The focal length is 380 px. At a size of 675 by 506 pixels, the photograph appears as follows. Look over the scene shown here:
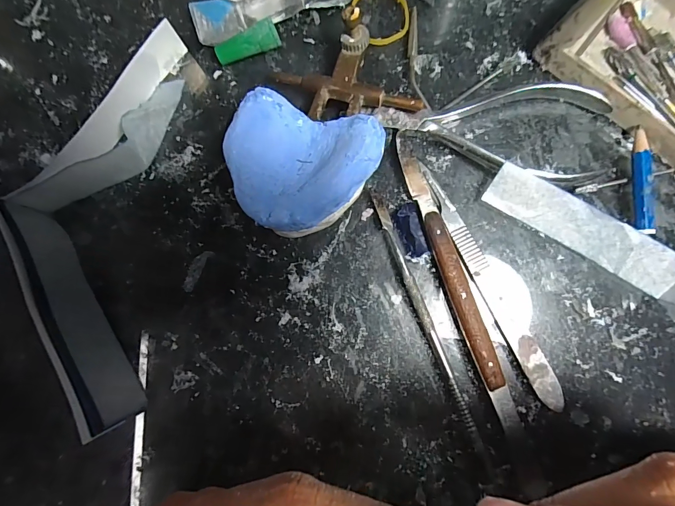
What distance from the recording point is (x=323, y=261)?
0.617 ft

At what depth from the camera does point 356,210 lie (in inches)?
7.48

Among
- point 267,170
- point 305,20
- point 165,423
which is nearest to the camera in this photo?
point 267,170

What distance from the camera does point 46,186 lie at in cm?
18.1

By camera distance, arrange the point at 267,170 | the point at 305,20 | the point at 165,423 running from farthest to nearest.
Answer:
1. the point at 305,20
2. the point at 165,423
3. the point at 267,170

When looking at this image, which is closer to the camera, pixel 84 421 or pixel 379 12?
pixel 84 421

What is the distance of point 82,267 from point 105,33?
12.8cm

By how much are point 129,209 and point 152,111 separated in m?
0.050

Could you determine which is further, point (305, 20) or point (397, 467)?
point (305, 20)

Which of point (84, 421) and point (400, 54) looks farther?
point (400, 54)

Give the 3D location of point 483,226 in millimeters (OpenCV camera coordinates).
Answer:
(71, -13, 186)

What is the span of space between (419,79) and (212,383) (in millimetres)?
184

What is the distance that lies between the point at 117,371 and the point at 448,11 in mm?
246

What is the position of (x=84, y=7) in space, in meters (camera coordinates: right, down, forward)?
(-0.139, -0.135, 0.209)

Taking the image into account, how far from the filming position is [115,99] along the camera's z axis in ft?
0.590

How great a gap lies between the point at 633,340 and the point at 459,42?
0.550 ft

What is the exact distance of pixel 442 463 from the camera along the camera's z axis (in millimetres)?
174

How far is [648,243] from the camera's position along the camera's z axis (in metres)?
0.168

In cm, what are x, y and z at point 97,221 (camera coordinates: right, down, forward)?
(-12.3, -1.6, 19.6)

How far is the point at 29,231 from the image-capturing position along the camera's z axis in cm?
17.8

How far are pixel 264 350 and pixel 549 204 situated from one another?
153 millimetres

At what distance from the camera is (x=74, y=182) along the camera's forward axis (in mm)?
186

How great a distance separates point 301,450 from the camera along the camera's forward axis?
17.9cm
